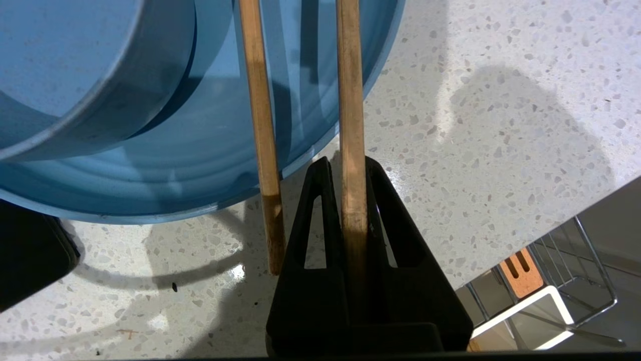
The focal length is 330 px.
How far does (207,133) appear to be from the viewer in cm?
14.7

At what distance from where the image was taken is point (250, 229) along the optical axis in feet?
0.517

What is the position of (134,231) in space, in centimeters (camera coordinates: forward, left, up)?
(16.0, 9.2, -2.3)

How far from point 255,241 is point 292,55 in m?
0.089

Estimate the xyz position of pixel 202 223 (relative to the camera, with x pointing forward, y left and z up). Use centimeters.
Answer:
(15.8, 5.7, -1.8)

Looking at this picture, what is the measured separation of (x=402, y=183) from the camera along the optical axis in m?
0.163

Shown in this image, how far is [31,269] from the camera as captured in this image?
0.144 m

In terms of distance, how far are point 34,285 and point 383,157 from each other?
0.172 m

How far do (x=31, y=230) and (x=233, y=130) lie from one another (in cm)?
10.0

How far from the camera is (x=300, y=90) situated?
0.148 metres

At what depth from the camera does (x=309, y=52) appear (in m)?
0.146

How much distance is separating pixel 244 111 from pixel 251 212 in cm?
4.7

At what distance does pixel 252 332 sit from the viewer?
0.160m

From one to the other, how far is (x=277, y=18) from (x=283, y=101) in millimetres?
37

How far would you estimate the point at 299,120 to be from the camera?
0.481ft

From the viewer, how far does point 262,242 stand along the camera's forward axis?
0.517 feet

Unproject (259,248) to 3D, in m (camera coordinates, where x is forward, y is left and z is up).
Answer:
(0.158, 0.030, -0.031)
